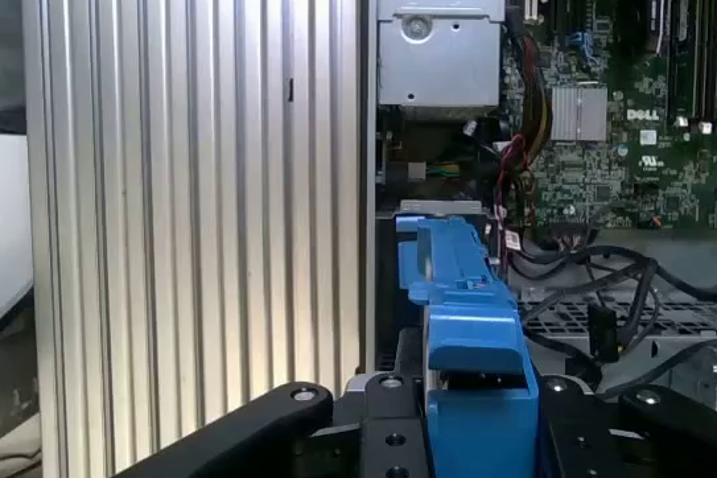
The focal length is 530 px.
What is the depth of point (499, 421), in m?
0.105
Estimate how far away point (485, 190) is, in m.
0.378
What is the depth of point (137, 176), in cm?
45.8
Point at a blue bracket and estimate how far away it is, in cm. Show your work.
Pixel: (483, 431)
Edges: (427, 358), (525, 340)
Size in the image = √((525 - 427)² + (358 - 340)²) = 100 px
True size ≈ 2.1 cm
Depth = focal length × true size / size in the image = 530 × 2.1 / 100 = 11.1 cm
